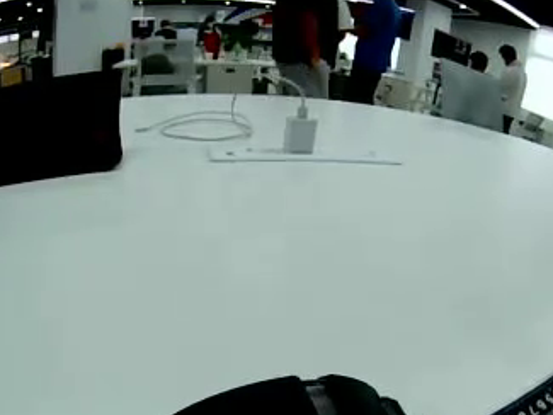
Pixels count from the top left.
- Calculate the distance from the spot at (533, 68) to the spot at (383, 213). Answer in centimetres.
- Roughly 657.4 cm.
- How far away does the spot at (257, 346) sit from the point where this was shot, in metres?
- Roughly 0.192 m.
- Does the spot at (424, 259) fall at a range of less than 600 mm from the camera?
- Yes.
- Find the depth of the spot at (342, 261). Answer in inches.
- Roughly 11.0 in.
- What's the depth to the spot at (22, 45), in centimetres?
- Roughly 437.4 cm.
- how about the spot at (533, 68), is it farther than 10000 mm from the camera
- No.
